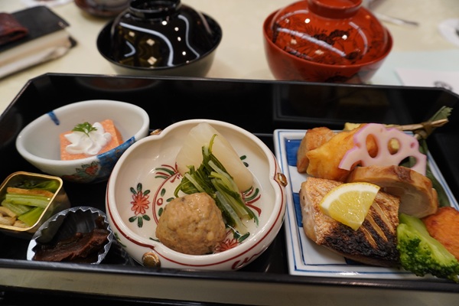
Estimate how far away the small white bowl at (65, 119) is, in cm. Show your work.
Opposite edges: (18, 136), (146, 136)
True size: about 10.6 cm
Size in the image = 146 - 18 = 128 px
Focal length: about 310 px
Distance from the camera = focal length * true size / size in the image = 310 * 10.6 / 128 = 25.7 cm
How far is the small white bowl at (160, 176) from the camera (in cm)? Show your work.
Opposite edges: (105, 195), (285, 194)
True size: about 12.8 cm
Size in the image = sqrt((285 - 105)^2 + (195 - 194)^2) = 180 px
Distance from the camera = focal length * true size / size in the image = 310 * 12.8 / 180 = 22.0 cm
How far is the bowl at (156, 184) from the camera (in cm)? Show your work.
Opposite edges: (105, 195), (285, 194)
True size: about 12.8 cm
Size in the image = sqrt((285 - 105)^2 + (195 - 194)^2) = 180 px
Distance from the camera = focal length * true size / size in the image = 310 * 12.8 / 180 = 22.0 cm
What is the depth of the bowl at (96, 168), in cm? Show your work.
Opposite edges: (17, 136), (146, 136)
True size: about 10.7 cm
Size in the image = 146 - 17 = 129 px
Distance from the camera = focal length * true size / size in the image = 310 * 10.7 / 129 = 25.7 cm
